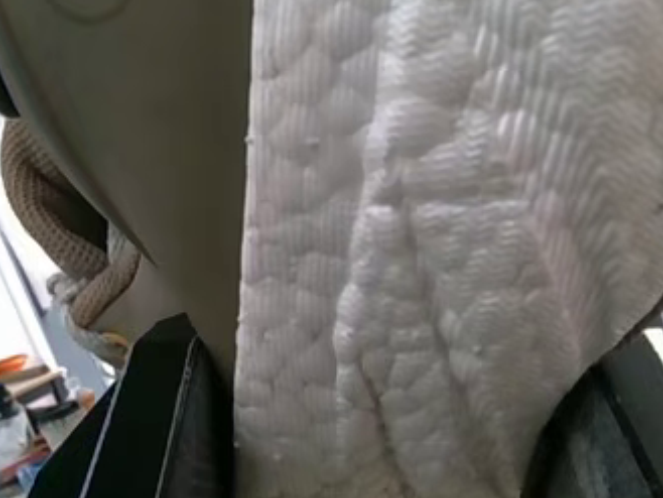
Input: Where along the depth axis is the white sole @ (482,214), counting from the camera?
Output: 6cm.
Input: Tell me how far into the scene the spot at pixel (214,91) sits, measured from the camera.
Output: 7cm.
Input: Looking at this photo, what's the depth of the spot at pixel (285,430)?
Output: 7cm.
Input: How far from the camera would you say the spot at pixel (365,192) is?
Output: 6cm.
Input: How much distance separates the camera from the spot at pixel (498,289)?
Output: 6cm.
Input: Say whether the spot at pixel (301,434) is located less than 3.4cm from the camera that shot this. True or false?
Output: False.
